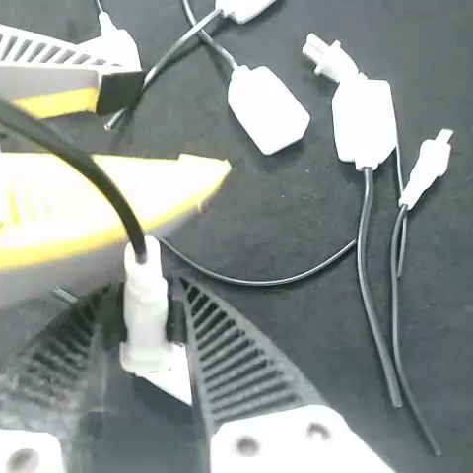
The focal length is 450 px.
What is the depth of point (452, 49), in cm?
30.0
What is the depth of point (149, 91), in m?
0.301
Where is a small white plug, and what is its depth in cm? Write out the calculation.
Pixel: (435, 152)
Opposite edges: (415, 164), (443, 175)
Size in the image = sqrt((443 - 415)**2 + (175 - 164)**2) = 30 px
Real size ~ 1.6 cm
Distance from the camera = focal length * real size / size in the image = 450 * 1.6 / 30 = 24.0 cm
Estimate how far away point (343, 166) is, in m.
0.270
